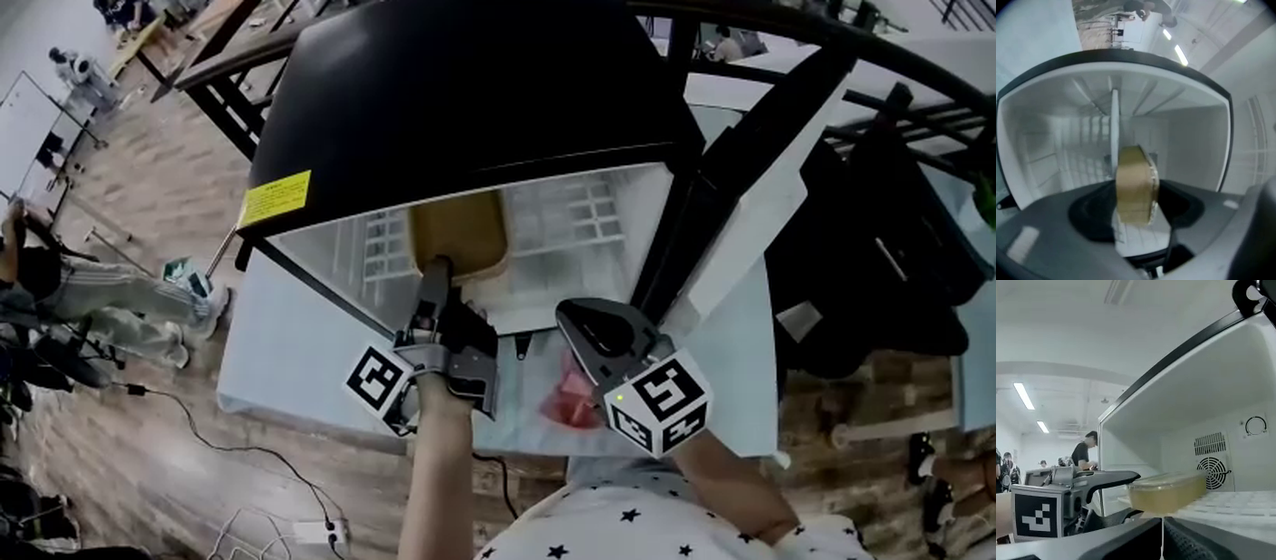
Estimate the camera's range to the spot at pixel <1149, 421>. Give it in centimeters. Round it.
32cm
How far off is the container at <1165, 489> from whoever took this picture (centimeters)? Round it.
17cm
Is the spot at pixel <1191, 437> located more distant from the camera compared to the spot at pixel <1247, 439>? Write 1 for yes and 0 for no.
1
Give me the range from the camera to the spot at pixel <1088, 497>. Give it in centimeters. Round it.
18cm
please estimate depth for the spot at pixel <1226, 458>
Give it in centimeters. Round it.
25cm
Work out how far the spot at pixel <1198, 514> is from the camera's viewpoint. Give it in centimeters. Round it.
13cm
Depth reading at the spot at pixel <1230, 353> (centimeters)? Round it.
13cm
